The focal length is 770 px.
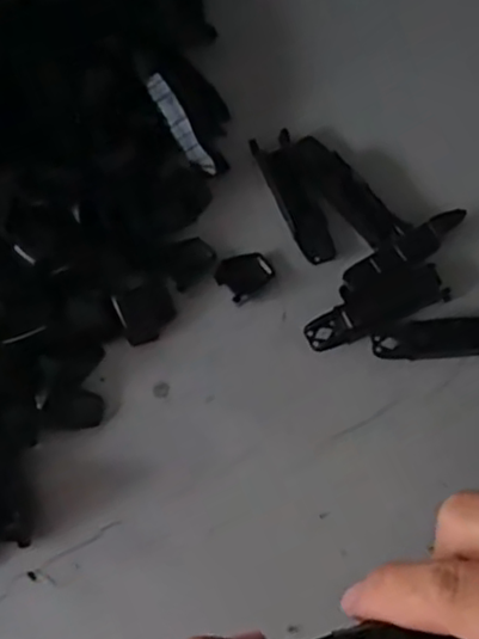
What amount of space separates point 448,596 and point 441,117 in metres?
0.244

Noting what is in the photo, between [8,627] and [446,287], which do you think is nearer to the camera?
[8,627]

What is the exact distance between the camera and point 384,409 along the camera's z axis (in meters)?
0.314

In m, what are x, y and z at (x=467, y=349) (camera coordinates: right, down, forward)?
(0.096, 0.013, 0.321)

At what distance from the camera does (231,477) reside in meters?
0.310

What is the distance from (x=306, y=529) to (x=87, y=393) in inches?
4.14

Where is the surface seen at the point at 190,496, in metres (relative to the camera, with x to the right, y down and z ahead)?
(-0.020, 0.072, 0.309)

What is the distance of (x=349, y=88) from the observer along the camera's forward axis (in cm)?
37.0

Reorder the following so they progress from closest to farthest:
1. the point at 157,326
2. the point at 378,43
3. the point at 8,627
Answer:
the point at 8,627 < the point at 157,326 < the point at 378,43

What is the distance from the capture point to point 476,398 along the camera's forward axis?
1.022 ft

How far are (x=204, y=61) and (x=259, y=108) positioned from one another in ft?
0.112

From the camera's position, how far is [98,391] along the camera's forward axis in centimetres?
32.0

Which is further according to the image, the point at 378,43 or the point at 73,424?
the point at 378,43

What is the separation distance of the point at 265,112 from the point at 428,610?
0.798ft

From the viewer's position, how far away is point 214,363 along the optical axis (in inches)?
12.71

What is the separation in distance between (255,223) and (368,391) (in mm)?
91

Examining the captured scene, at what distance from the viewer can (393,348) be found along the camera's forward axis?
321 millimetres

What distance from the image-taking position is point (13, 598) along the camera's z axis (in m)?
0.293

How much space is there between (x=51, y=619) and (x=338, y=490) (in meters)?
0.122

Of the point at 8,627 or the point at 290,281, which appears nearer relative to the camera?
the point at 8,627

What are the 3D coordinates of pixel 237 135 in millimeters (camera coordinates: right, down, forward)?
(-1, -85, 360)

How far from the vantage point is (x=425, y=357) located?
1.049 feet

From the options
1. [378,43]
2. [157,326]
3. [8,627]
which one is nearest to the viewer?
[8,627]
